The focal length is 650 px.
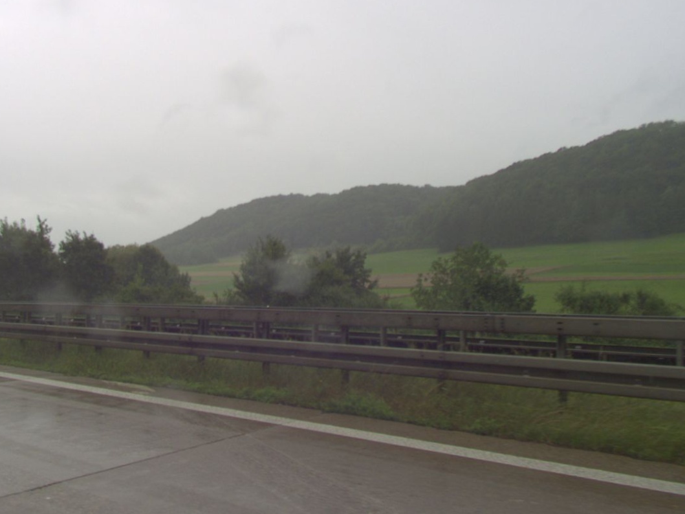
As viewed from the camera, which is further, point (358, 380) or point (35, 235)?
point (35, 235)

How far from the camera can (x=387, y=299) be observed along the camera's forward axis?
118 ft

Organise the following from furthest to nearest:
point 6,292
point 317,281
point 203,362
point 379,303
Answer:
1. point 6,292
2. point 317,281
3. point 379,303
4. point 203,362

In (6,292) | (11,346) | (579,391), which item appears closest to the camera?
(579,391)

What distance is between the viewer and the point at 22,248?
53886 millimetres

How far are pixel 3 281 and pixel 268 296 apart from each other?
113 feet

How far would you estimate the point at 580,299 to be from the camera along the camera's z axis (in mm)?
32085

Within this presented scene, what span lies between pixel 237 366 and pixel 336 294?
94.4 feet

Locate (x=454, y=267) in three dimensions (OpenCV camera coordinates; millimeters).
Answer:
(10391, 1043, 64711)

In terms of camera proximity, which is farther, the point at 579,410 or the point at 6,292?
the point at 6,292

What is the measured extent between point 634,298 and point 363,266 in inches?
1618

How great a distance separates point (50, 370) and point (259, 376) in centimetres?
461

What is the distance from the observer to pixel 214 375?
9.63 metres

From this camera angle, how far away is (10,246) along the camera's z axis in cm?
5626

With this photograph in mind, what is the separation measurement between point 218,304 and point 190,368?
109 ft

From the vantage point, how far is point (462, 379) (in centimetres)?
733

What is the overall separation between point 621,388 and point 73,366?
846cm

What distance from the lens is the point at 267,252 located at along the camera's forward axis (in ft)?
137

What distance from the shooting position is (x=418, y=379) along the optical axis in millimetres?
7584

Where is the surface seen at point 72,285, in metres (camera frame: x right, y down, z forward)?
(-22.10, 2.24, 50.26)

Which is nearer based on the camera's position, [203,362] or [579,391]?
[579,391]

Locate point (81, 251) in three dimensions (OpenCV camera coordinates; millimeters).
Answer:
(-21347, -472, 50402)

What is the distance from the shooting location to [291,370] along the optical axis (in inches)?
335
